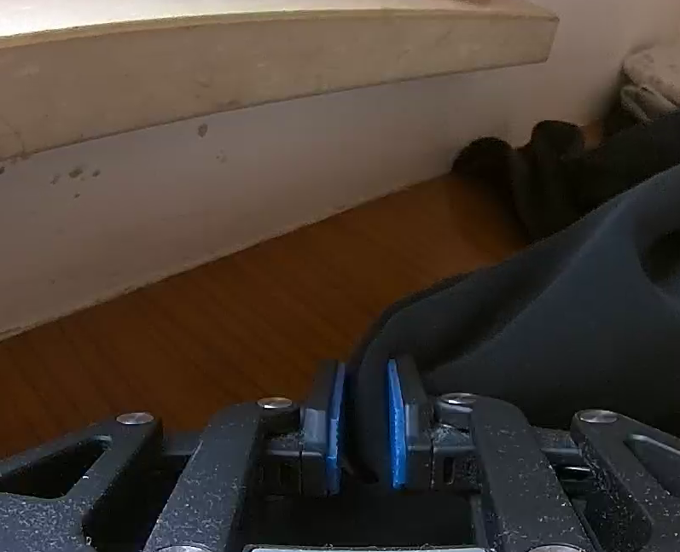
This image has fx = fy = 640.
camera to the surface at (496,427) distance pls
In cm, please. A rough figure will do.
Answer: 9cm
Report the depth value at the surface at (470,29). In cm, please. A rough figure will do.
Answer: 24cm
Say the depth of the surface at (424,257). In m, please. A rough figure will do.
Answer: 0.29m
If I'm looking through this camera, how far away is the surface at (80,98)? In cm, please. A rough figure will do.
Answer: 13cm
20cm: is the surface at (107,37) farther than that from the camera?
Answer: No
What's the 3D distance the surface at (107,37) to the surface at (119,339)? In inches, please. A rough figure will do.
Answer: 4in
